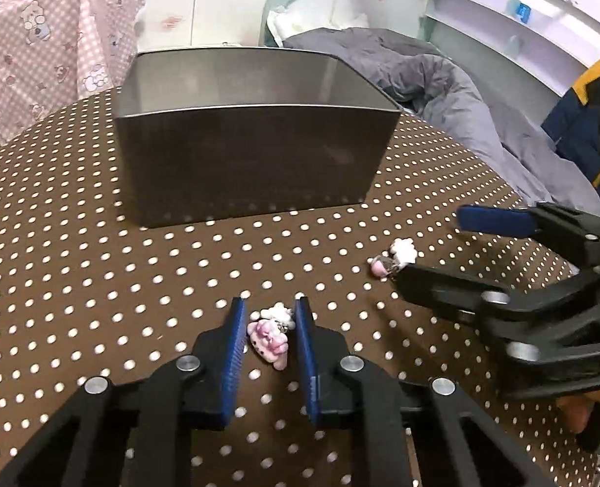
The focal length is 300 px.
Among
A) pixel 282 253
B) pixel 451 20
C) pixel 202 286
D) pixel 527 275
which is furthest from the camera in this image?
pixel 451 20

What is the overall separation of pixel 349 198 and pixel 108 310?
148 millimetres

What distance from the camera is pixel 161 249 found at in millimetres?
141

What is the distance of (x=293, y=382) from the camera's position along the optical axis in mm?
116

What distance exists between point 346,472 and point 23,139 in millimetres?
322

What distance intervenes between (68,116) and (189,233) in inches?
7.49

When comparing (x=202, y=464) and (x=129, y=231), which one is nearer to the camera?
(x=202, y=464)

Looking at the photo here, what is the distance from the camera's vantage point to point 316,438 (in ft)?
0.334

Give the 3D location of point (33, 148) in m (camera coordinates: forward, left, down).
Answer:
(0.163, 0.211, -0.076)

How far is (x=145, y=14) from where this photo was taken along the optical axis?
99.9 centimetres

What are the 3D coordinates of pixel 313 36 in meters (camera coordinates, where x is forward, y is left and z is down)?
(1.167, -0.089, -0.957)

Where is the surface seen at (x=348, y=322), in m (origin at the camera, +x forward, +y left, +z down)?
(0.139, -0.023, 0.037)

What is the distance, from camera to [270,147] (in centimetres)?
13.3

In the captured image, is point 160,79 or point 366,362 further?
point 160,79

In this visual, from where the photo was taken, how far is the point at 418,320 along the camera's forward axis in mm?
147

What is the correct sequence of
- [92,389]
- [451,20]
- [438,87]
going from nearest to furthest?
[92,389] → [438,87] → [451,20]

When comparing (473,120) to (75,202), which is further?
(473,120)

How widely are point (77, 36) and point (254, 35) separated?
1088 millimetres

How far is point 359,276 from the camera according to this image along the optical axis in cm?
15.7

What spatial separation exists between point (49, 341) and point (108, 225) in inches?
2.83

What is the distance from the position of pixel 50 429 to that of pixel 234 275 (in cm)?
10.9

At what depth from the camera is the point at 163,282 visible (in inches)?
5.13

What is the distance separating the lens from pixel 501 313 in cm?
8.5
